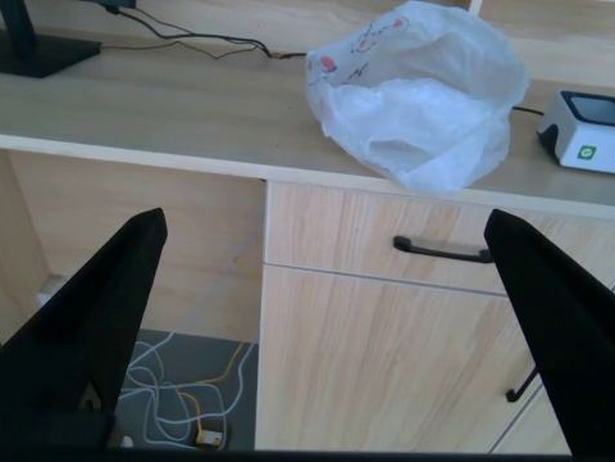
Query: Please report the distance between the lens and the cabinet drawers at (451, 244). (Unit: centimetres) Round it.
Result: It's roughly 53 cm from the lens.
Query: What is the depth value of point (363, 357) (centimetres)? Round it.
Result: 67 cm or so.
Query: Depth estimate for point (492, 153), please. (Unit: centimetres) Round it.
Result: I'd say 47 cm.
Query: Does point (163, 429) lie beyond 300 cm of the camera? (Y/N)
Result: N
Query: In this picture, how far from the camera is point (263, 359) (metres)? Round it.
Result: Estimated at 0.69 m.
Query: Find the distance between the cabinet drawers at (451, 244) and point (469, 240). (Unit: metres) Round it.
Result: ~0.02 m
